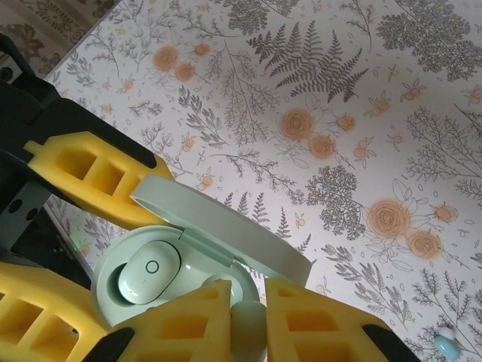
Can I get the width of the earbud seen at (151, 269) in m? Format: JSON
Answer: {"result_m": 0.015}
How far apart are the earbud seen at (151, 269) and the charging case seen at (216, 240) in real space, point to point in m? Format: JSON
Answer: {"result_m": 0.024}
